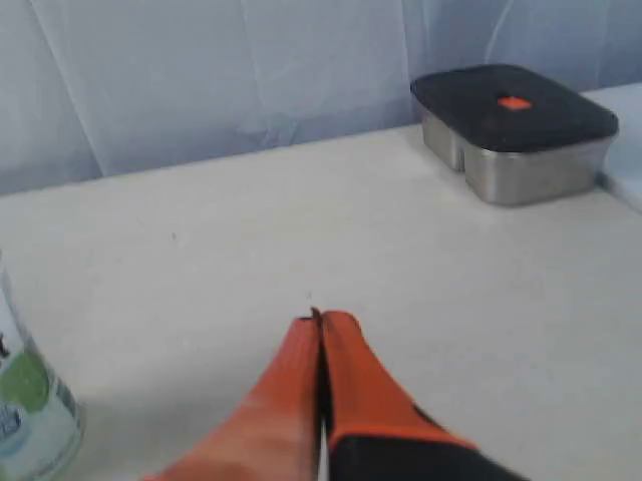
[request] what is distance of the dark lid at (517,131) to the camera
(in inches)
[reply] Around 18.8 inches
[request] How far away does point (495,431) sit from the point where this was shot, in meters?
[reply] Around 0.296 meters
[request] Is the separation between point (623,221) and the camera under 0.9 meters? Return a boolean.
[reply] True
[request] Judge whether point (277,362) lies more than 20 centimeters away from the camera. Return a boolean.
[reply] False
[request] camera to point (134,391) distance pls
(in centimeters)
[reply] Around 35.0 centimeters
